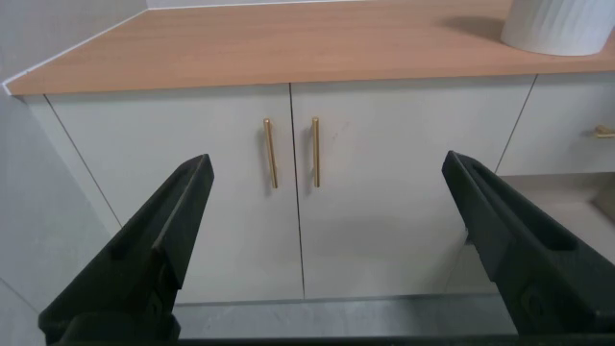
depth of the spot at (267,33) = 687 millimetres.
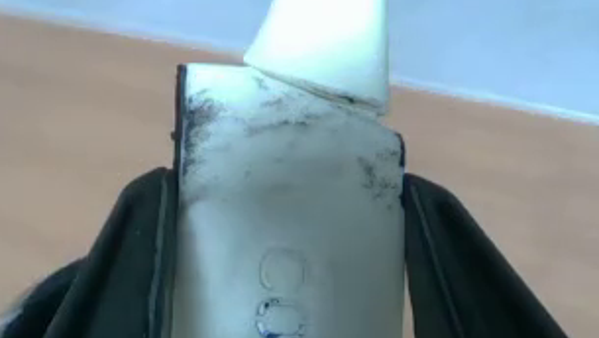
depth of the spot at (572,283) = 595 millimetres.
